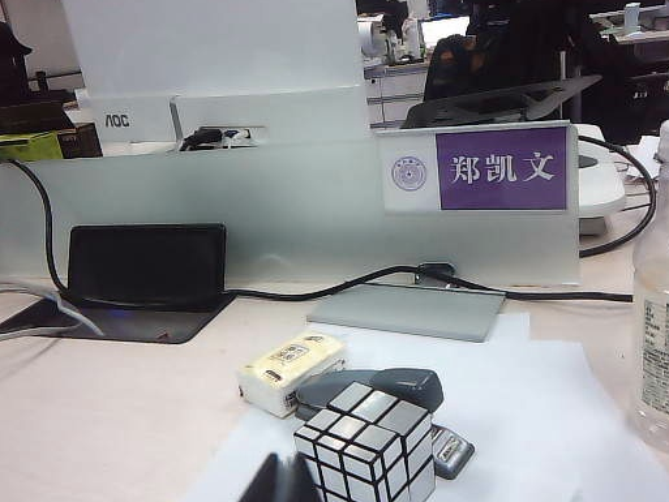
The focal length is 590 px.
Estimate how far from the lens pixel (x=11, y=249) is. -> 84.2 centimeters
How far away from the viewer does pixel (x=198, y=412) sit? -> 48.4 centimeters
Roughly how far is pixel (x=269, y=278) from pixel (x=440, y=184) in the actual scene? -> 24.5 centimeters
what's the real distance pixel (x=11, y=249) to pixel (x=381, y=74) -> 310.8 centimeters
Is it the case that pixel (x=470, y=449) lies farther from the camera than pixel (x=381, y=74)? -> No
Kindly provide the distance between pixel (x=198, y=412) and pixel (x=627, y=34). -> 365.7 centimeters
